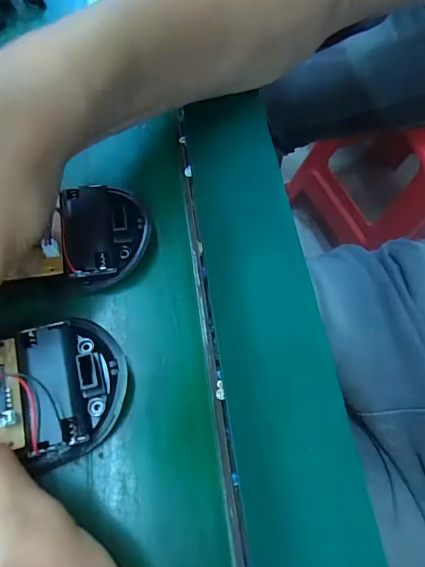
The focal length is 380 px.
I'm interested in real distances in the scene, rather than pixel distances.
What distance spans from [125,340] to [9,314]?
5.2cm

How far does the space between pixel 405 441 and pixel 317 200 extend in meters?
0.898

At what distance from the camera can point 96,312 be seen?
0.174 m

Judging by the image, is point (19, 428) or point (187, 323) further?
point (187, 323)

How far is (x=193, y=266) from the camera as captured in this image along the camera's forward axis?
0.195 m

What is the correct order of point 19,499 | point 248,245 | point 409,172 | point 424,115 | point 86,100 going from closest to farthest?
point 19,499
point 86,100
point 248,245
point 424,115
point 409,172

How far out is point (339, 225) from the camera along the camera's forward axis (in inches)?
46.30

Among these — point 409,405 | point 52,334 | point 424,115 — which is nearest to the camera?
point 52,334

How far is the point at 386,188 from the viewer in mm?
1252

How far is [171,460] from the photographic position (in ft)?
0.515

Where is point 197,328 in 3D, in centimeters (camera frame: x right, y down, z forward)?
(-0.7, 2.1, 18.0)

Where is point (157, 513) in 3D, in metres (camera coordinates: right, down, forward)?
(-0.022, 0.091, 0.148)

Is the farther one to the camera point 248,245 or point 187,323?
point 248,245

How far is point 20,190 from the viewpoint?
120 millimetres

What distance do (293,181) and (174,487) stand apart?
3.499ft

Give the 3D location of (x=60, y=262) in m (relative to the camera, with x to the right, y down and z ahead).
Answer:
(-0.071, -0.010, 0.174)

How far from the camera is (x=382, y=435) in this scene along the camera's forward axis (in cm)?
35.0

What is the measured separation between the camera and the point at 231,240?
8.84 inches

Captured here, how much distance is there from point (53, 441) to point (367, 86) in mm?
650

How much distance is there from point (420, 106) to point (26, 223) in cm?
68.8

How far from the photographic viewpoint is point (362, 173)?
1.222 metres

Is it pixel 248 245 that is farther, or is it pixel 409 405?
pixel 409 405
